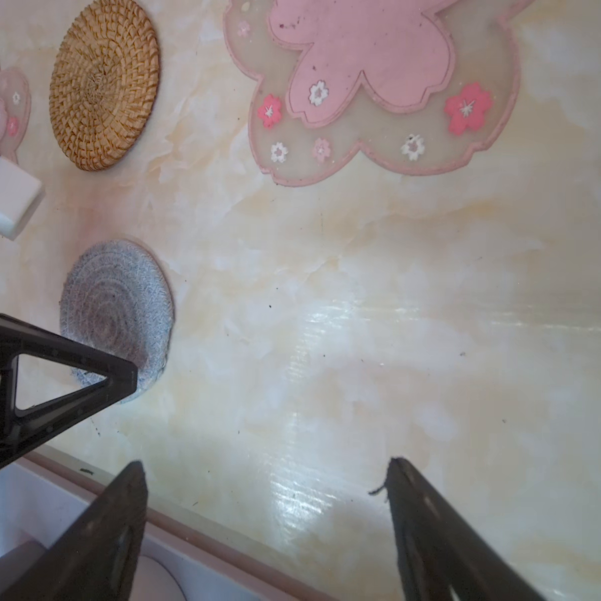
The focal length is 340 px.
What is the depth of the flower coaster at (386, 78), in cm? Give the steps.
True size ≈ 11.8 cm
Opposite edges: (255, 92), (517, 92)
Size in the image = 517 − 255 = 262 px
Distance from the camera = focal length × true size ÷ size in the image = 340 × 11.8 ÷ 262 = 15.3 cm
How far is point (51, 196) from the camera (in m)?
0.27
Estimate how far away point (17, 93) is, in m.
0.28
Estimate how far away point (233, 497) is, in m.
0.19
